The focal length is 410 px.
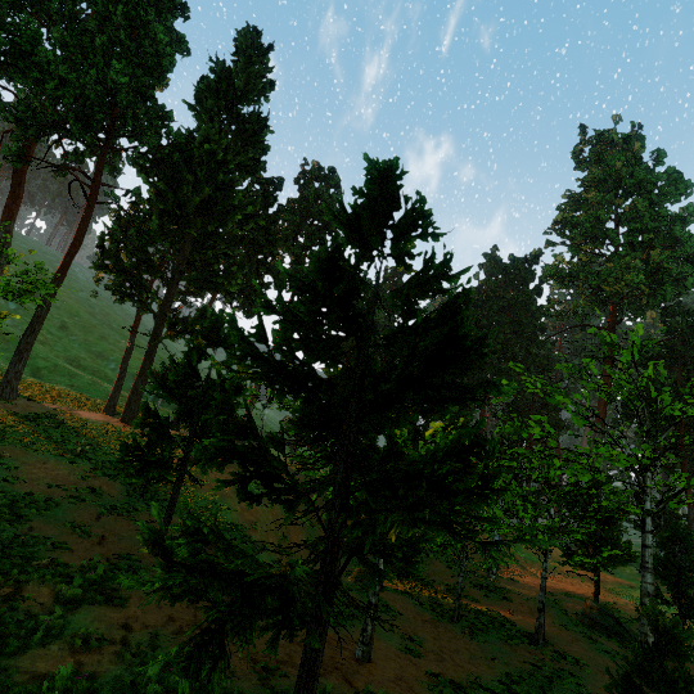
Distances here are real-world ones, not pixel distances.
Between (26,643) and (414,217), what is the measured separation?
401 inches

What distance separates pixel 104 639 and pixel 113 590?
112 inches

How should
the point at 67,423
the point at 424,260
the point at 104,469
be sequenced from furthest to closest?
the point at 67,423, the point at 104,469, the point at 424,260

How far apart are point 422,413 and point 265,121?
35449 millimetres

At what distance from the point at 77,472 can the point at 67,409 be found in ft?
32.8

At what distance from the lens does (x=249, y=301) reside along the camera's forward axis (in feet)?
122

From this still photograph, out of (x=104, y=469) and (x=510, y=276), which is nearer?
(x=104, y=469)

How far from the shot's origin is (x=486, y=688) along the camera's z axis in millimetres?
11647

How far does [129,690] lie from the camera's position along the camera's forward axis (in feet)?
21.4

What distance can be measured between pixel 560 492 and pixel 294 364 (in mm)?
17254

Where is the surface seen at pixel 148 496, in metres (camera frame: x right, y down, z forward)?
(-8.96, 6.75, 18.29)

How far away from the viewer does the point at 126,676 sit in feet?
22.6

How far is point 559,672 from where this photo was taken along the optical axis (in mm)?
14104

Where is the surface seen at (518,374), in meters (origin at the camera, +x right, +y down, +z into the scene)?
(22.49, 3.64, 54.12)

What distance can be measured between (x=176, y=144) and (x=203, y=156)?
1.85 meters

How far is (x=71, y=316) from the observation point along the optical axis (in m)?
54.0

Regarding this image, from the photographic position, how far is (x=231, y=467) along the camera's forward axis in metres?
24.7

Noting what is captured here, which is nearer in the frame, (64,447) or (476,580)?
(64,447)

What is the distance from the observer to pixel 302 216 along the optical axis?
42.2 m

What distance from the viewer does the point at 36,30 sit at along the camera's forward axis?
66.7 feet

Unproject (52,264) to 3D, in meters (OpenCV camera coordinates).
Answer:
(-50.37, -14.13, 70.07)

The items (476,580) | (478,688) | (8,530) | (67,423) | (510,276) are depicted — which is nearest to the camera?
(478,688)

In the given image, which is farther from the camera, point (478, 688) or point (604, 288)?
point (604, 288)
